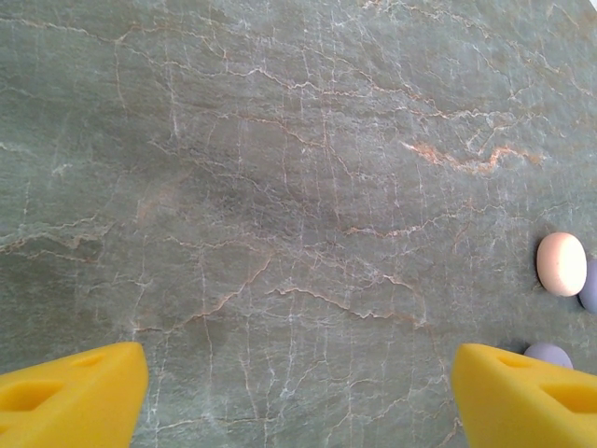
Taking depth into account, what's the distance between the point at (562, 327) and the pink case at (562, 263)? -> Just about 2.6 in.
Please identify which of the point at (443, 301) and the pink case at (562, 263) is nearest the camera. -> The point at (443, 301) sits closer.
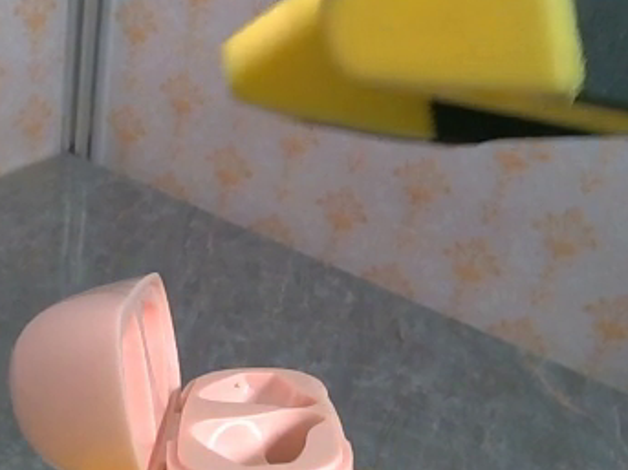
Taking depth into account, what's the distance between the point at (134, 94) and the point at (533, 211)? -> Just about 17.9 in.
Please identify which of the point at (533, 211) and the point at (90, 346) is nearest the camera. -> The point at (90, 346) sits closer.
